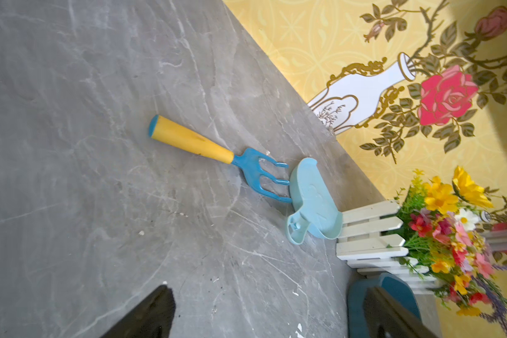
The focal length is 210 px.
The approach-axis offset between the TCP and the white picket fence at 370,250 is 0.198 meters.
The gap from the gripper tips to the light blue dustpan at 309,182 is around 0.328 meters.
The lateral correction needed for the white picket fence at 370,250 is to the right.
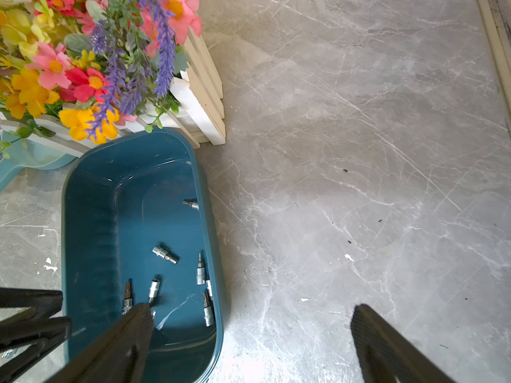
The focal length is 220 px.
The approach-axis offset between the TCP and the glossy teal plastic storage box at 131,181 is 0.218 meters.
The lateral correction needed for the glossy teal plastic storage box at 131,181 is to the left.
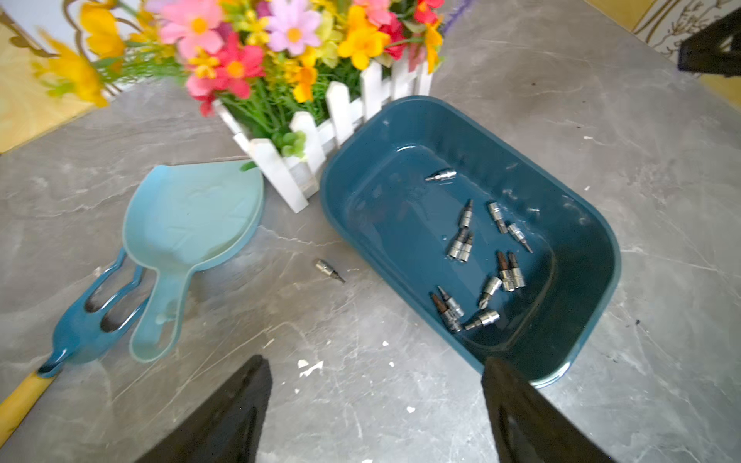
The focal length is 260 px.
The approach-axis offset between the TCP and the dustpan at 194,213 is 0.211 meters.
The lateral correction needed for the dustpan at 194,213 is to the left.
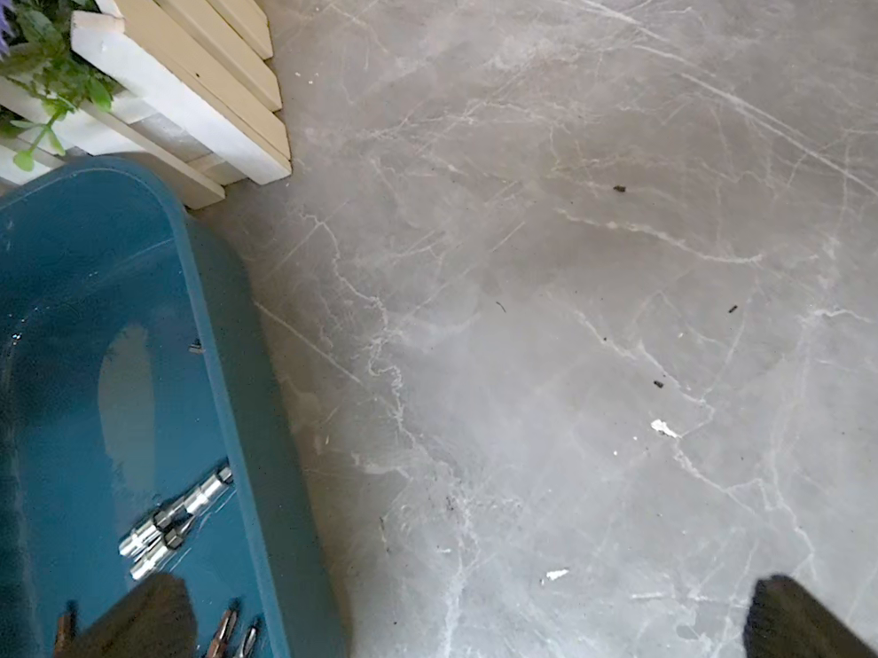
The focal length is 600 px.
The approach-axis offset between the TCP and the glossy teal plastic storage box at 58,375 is 0.180 meters.
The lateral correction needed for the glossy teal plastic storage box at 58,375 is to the left.
